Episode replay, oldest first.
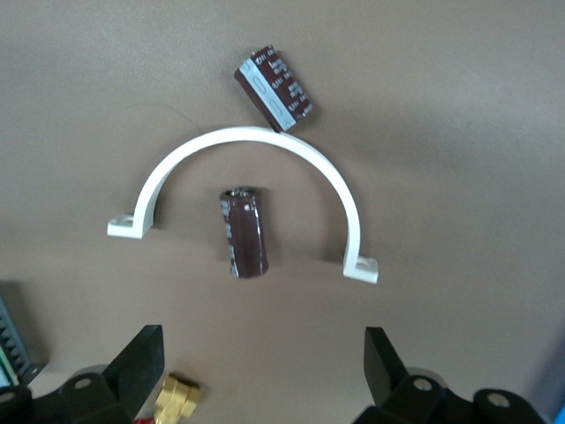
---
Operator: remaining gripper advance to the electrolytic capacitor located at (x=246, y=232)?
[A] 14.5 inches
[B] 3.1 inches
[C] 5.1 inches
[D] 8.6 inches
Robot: B
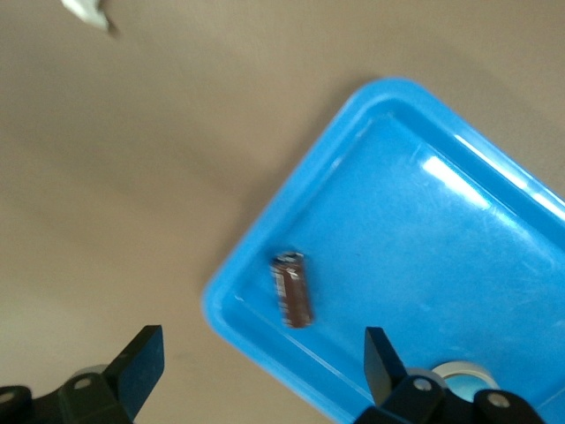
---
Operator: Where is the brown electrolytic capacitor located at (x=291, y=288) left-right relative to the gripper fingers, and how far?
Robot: Right 0.6 inches
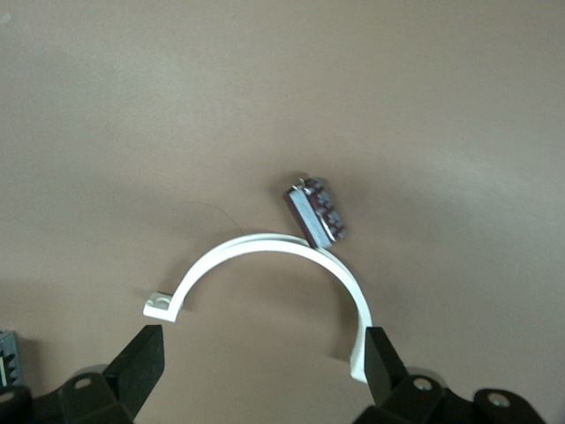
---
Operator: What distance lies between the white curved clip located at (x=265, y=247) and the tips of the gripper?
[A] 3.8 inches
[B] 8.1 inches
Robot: A
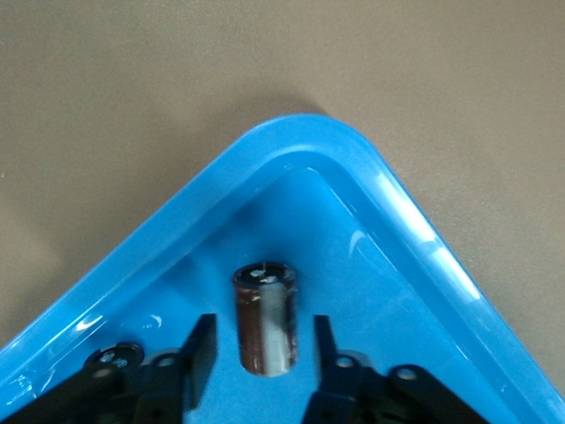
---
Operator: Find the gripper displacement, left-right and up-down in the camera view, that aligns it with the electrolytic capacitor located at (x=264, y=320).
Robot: Right 0.0 inches and up 0.6 inches
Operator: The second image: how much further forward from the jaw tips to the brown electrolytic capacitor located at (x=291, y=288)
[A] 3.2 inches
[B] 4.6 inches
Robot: B
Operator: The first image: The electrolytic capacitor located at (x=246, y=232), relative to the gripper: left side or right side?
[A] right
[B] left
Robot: B
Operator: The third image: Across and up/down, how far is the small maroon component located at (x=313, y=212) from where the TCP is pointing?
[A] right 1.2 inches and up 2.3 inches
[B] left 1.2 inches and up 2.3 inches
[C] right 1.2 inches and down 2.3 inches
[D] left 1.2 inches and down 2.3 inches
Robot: A
